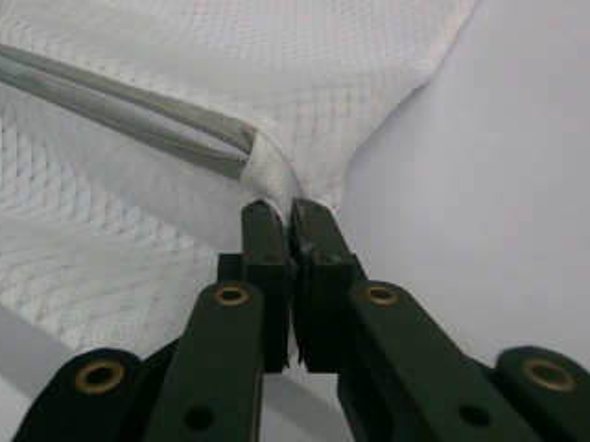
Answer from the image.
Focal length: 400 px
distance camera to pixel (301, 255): 0.09 metres
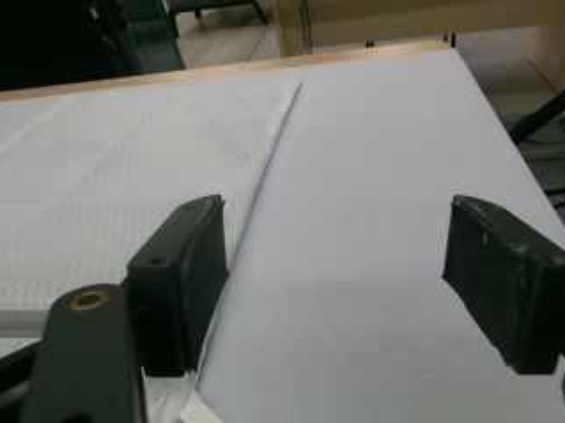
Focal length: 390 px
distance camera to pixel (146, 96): 0.44 metres
